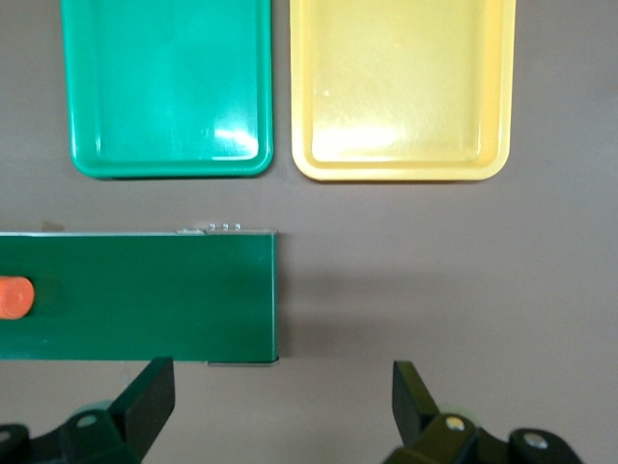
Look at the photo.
The point at (342,156) lies at roughly 48.1 centimetres from the camera.
Straight-line distance, the point at (595,265) to the point at (471,225): 17.4 centimetres.
The distance between the lens and the point at (471,225) is 48.6 centimetres.
